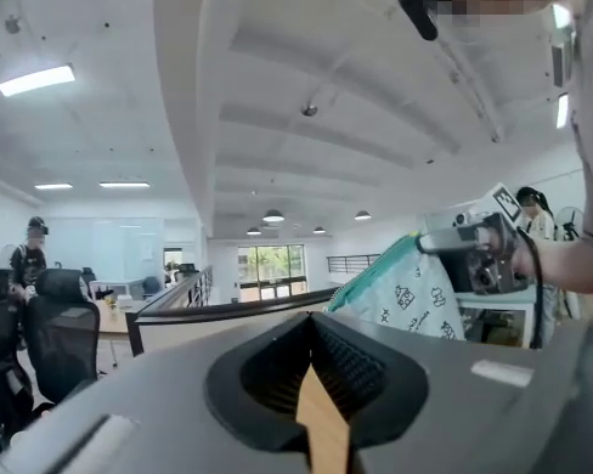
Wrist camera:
From the lens, the point at (325,127) is about 3.46 meters away.
From the lens, the point at (405,128) is about 3.34 meters away.
From the lens, the point at (143,274) is about 4.01 meters away.
